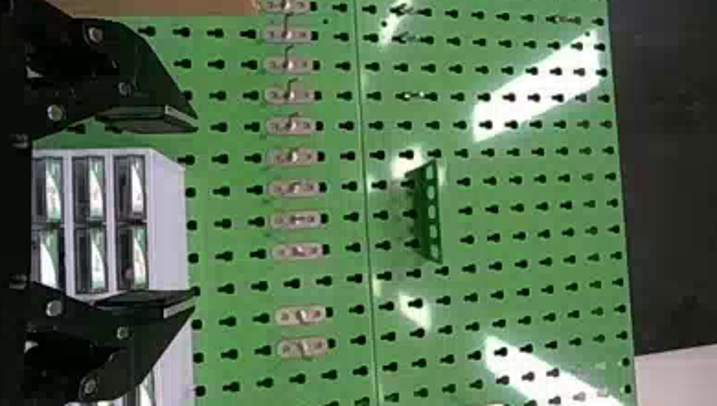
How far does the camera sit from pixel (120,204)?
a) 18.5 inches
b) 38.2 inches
a) 18.5 inches

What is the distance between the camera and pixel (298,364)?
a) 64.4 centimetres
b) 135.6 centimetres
a) 64.4 centimetres

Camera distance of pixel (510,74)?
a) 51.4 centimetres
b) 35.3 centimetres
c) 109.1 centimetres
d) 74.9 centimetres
d) 74.9 centimetres

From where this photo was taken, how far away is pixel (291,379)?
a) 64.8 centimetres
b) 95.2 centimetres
a) 64.8 centimetres

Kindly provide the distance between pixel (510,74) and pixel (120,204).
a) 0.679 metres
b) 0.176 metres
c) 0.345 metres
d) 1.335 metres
a) 0.679 metres

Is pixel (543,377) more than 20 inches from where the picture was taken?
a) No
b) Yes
b) Yes

